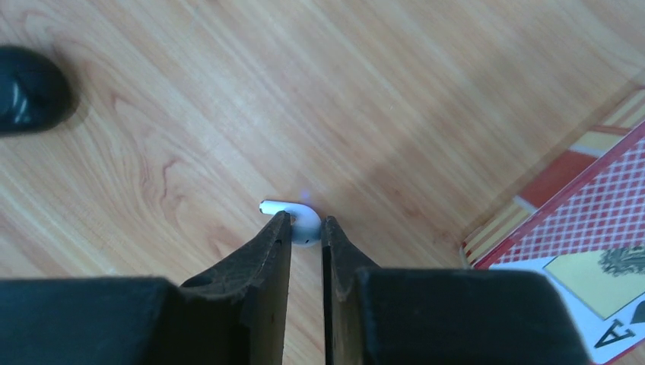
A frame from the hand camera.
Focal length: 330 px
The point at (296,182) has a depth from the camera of one hundred fifty-one millimetres.
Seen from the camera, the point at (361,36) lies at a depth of one hundred thirty-one millimetres.
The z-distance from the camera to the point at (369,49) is one hundred thirty-two millimetres.
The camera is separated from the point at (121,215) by one hundred seventy-one millimetres.
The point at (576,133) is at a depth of one hundred twenty-seven millimetres.
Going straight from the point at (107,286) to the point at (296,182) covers one hundred eighteen millimetres.
